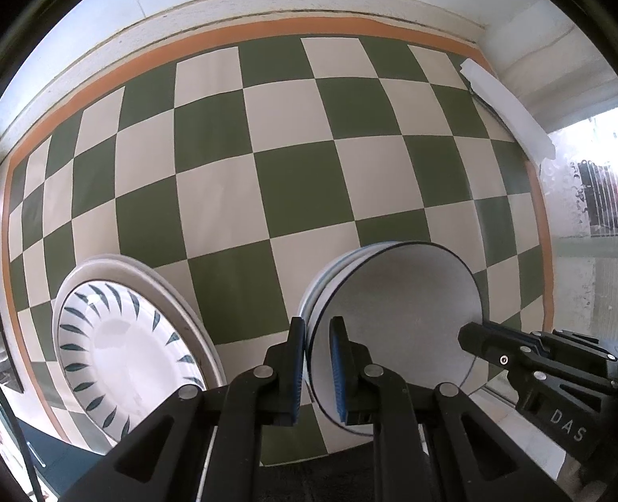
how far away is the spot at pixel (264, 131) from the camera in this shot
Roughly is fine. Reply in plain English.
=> Close to 203 millimeters.
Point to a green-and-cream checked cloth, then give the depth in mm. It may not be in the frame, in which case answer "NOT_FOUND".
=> (293, 188), 205 millimeters
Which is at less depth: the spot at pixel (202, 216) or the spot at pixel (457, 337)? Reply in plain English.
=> The spot at pixel (457, 337) is closer to the camera.
